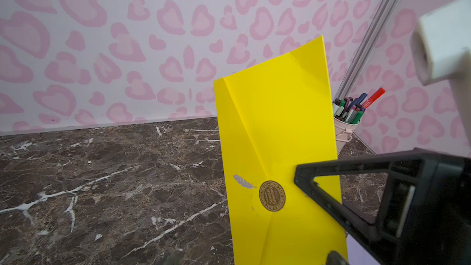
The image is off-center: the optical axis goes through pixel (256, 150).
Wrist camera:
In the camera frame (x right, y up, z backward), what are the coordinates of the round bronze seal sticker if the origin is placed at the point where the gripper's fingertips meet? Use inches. 0.6, 0.8, -2.4
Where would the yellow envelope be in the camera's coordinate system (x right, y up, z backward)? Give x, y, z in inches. 0.7, 1.5, -5.8
